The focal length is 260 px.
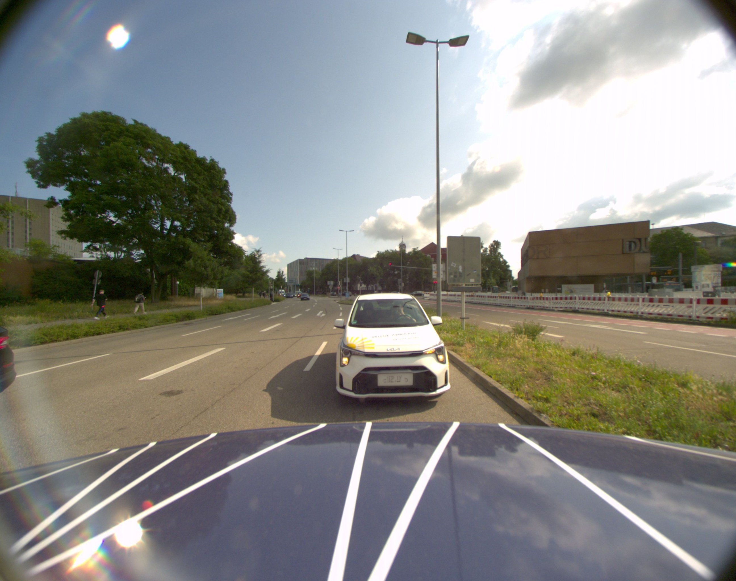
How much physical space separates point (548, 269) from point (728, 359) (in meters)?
22.9

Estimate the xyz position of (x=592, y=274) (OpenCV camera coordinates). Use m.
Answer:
(21.40, -1.79, 24.82)

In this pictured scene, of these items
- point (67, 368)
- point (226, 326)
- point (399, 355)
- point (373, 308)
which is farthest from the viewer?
point (226, 326)

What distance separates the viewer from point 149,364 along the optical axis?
6.56m

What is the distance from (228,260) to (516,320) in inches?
1319

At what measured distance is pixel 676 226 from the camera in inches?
3067

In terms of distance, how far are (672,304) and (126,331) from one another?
82.1 ft

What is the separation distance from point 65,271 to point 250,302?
60.9 ft

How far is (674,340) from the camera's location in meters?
8.14

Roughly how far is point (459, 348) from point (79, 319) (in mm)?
21802

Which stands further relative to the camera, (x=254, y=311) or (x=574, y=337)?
(x=254, y=311)

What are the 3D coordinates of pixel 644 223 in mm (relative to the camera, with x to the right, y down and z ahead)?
(24569, -6251, 23057)

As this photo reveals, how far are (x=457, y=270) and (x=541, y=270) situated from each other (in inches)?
920

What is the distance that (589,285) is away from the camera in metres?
25.4

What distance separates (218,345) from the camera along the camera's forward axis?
28.5ft

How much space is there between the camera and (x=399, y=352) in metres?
3.42

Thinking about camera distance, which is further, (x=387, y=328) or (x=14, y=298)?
(x=14, y=298)

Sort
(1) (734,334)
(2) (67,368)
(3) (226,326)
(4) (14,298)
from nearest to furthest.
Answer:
(2) (67,368) < (1) (734,334) < (3) (226,326) < (4) (14,298)

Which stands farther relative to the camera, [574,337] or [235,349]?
[574,337]

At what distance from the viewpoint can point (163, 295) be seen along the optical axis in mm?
31940

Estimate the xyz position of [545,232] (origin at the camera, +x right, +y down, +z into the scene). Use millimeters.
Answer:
(18042, -6226, 26411)

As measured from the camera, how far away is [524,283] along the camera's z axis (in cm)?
3448

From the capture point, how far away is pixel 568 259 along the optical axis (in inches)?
1008
